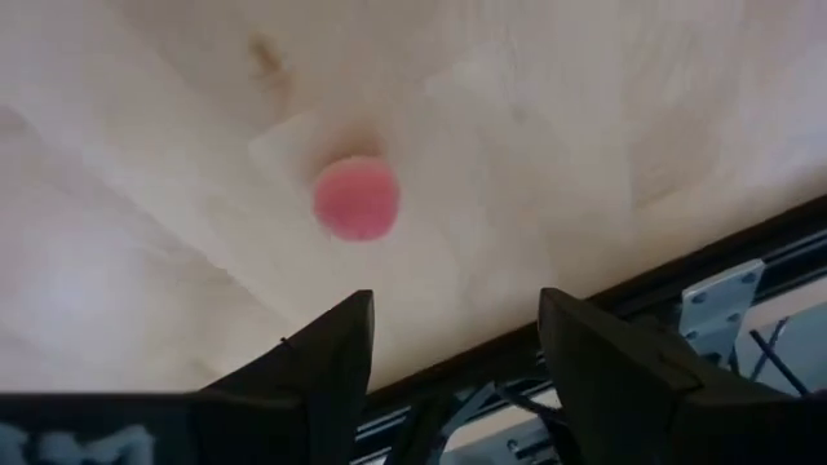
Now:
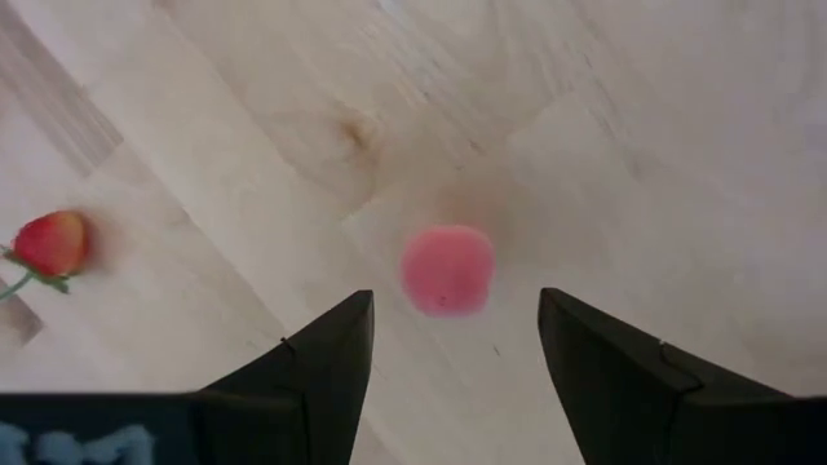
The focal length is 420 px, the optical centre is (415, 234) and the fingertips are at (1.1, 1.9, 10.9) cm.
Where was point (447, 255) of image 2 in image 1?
[363, 193]
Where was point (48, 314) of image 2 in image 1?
out of view
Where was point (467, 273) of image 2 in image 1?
[381, 209]
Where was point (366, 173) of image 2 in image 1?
[276, 95]
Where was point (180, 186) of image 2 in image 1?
out of view
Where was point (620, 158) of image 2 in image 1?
[507, 105]
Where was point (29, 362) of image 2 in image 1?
out of view
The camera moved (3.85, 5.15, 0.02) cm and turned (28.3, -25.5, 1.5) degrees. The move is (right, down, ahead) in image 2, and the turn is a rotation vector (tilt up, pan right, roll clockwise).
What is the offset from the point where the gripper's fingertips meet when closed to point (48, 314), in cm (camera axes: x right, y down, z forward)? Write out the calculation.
In image 1: out of view, so can't triangulate
Estimated depth ≈ 18.7 cm
Right of the camera ≈ -16.6 cm
Down from the camera ≈ 3.6 cm
From the fingertips = (right, down, depth) − fingertips = (-16.6, 3.6, 18.7) − (1.1, 1.9, 10.9) = (-17.7, 1.7, 7.8) cm
Between the fingers? no
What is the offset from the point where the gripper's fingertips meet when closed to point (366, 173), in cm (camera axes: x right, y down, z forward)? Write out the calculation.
In image 1: (276, 95)
Lens distortion: small
Without the rotation = (276, 95) rotated by (-28.3, 25.5, -1.5) degrees = (472, 314)
Disparity in y = 314 − 173 = 141 px
Pixels from centre = 314 − 234 = 80 px
Depth = (focal length × move down − pixels from centre × move ahead) ÷ disparity = (420 × 5.15 − 80 × 0.02) ÷ 141 = (2163 − 1.6) ÷ 141 = 2161.4 ÷ 141 = 15.3 cm
Right of the camera = (x − centre x) × depth ÷ focal length = (366 − 415) × 15.3 ÷ 420 = -1.8 cm
Down from the camera = (y − centre y) × depth ÷ focal length = (173 − 234) × 15.3 ÷ 420 = -2.2 cm
From the fingertips = (right, down, depth) − fingertips = (-1.8, -2.2, 15.3) − (1.1, 1.9, 10.9) = (-2.9, -4.1, 4.4) cm
Between the fingers? no
